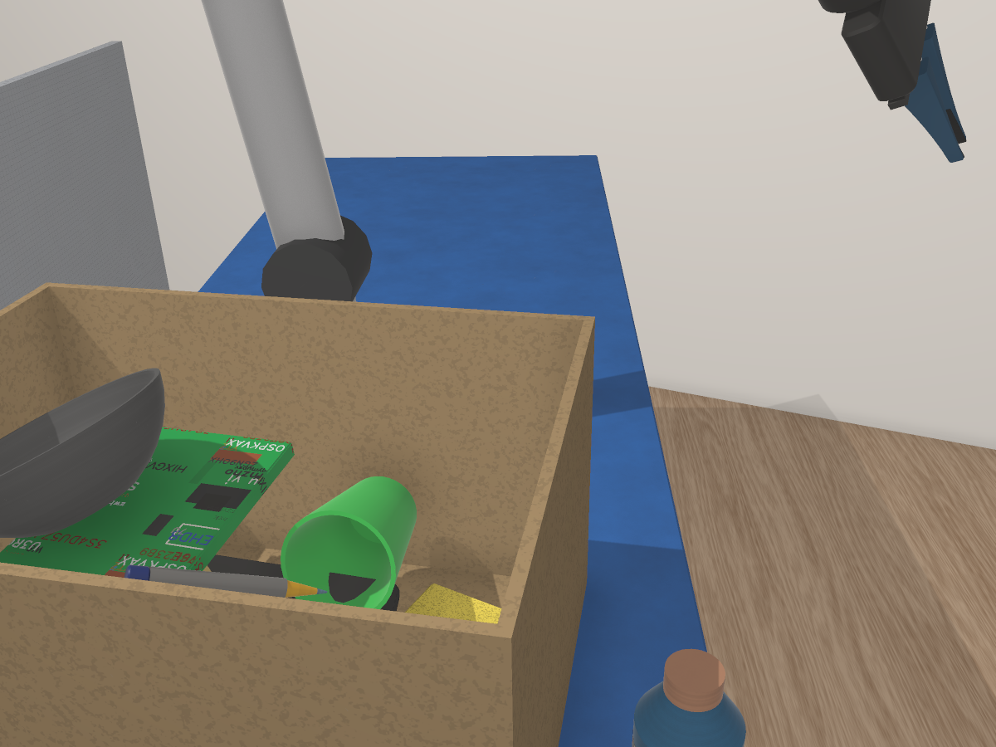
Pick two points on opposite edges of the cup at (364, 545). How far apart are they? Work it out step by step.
Real size ≈ 7.2 cm
Endpoints: (296, 522), (402, 558)
Size in pixels = √((402 − 296)² + (558 − 522)²) = 112 px
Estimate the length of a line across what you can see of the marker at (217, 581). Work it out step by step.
Real size ≈ 11.8 cm
Endpoints: (124, 573), (326, 591)
Size in pixels = √((326 − 124)² + (591 − 573)²) = 203 px
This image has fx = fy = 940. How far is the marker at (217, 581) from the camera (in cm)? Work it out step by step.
Depth = focal length × real size ÷ size in pixels = 940 × 11.8 ÷ 203 = 54.6 cm
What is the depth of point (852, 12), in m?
0.634
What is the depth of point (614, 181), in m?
2.734
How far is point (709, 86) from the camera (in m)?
2.511
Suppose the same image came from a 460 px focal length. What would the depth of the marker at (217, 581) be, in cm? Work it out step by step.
Depth = focal length × real size ÷ size in pixels = 460 × 11.8 ÷ 203 = 26.7 cm
